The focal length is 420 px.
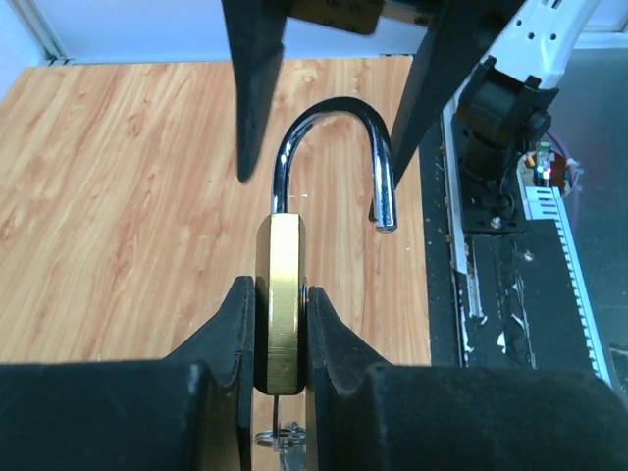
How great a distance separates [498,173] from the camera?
51.7 centimetres

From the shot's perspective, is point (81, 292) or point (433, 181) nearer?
point (81, 292)

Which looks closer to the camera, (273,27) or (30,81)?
(273,27)

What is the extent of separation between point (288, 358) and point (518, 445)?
0.269 feet

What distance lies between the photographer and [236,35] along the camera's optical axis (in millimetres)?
142

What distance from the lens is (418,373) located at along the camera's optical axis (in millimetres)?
37

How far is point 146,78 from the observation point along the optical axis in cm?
71.2

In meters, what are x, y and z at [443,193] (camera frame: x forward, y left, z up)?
(0.547, -0.163, 0.053)

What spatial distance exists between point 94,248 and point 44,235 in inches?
3.23

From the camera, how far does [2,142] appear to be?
0.649 metres

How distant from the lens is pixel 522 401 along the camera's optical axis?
3.6 cm

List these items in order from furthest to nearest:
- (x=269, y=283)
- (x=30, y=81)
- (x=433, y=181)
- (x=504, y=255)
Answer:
(x=30, y=81)
(x=433, y=181)
(x=504, y=255)
(x=269, y=283)

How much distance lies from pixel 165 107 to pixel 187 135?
83mm

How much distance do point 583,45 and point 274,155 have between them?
0.511 meters

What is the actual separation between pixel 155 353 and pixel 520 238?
428mm

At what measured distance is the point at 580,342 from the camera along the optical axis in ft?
1.400

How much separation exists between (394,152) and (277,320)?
0.081 meters

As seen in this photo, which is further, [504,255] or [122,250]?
[122,250]

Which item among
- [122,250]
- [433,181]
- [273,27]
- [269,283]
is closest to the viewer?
[269,283]

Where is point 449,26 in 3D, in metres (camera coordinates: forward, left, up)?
(0.132, -0.041, 0.064)

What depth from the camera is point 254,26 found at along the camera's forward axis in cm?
13.9

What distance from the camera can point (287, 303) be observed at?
0.115 metres

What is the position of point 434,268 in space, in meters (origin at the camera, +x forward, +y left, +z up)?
(0.490, -0.136, -0.037)
